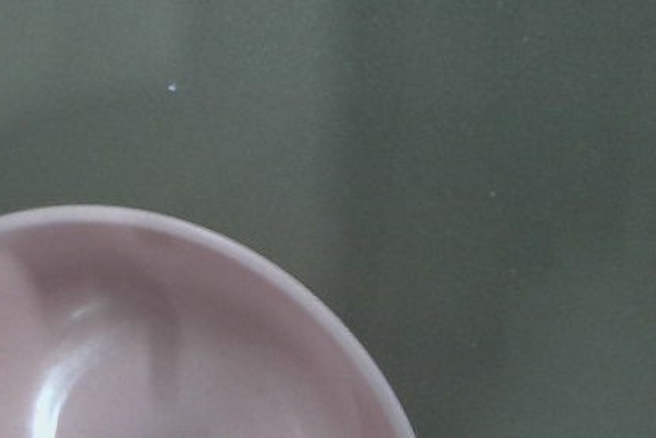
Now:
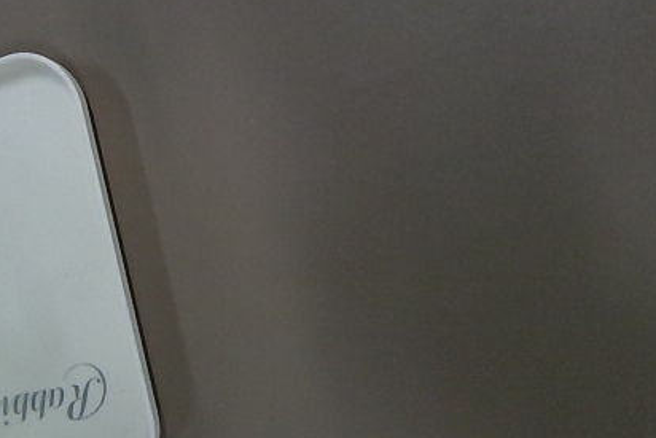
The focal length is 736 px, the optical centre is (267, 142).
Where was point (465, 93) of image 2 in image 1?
out of view
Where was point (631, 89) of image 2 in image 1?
out of view
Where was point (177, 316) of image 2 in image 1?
out of view
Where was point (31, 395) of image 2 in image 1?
out of view
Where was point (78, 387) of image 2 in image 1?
out of view
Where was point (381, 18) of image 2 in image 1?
out of view
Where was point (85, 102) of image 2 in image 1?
out of view
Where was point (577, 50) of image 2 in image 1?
out of view
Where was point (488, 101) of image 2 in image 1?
out of view
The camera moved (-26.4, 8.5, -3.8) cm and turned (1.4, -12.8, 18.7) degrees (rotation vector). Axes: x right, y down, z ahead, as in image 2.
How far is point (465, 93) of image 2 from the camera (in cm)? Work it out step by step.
In image 1: out of view, so can't triangulate
Depth by eye ≈ 30.7 cm
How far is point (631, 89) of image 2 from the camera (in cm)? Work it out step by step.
In image 1: out of view, so can't triangulate
Depth by eye ≈ 28.7 cm
